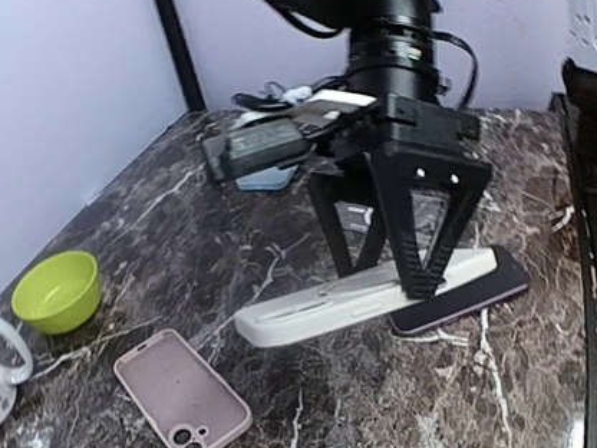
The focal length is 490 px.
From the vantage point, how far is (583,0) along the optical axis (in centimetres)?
43.9

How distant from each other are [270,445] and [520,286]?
0.896 feet

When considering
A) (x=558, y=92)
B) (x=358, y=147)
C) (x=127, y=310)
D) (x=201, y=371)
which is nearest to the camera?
(x=358, y=147)

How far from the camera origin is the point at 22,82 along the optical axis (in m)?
0.65

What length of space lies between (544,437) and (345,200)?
239 mm

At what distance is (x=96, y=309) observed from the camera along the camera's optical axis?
1.760 feet

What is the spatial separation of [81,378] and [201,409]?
0.15 metres

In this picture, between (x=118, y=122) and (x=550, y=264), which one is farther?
(x=118, y=122)

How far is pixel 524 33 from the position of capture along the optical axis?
28.53 inches

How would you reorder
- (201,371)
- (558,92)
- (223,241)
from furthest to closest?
(558,92) → (223,241) → (201,371)

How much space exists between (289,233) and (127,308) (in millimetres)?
209

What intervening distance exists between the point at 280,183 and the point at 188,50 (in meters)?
0.50

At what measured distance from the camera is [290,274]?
529 millimetres

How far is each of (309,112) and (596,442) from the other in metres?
0.32

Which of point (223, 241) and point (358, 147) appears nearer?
point (358, 147)

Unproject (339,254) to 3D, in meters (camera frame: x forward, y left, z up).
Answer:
(0.315, -0.026, -0.020)

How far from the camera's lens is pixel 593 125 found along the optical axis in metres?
0.55

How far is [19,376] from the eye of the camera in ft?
1.41

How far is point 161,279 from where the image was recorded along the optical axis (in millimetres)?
562

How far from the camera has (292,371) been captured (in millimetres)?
427

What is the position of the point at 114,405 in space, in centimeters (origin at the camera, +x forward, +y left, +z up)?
(42.1, 17.2, -17.2)

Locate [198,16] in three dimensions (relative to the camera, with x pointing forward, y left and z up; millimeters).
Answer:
(936, 198, 426)

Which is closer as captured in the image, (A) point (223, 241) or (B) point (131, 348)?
(B) point (131, 348)
